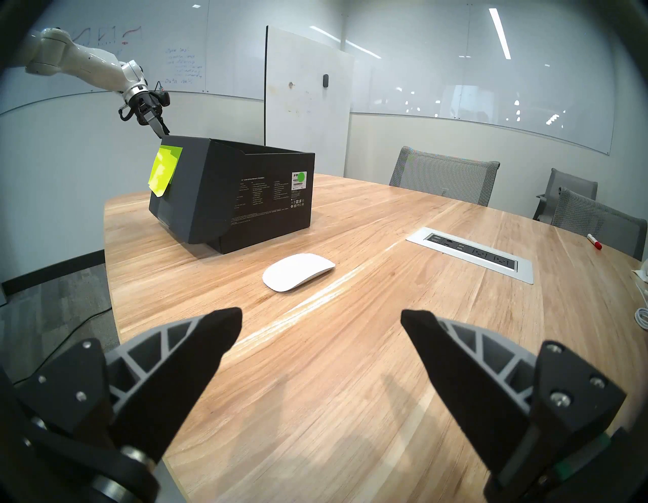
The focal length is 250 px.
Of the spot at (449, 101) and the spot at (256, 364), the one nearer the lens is the spot at (256, 364).
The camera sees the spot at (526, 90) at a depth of one hundred seventy-four centimetres.
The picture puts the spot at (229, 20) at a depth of one hundred seventy-five centimetres.
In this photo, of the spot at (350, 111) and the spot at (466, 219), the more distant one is the spot at (350, 111).
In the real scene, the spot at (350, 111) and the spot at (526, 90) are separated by one hundred eighty-four centimetres, point to point.
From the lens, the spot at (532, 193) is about one hundred ninety-five centimetres away.
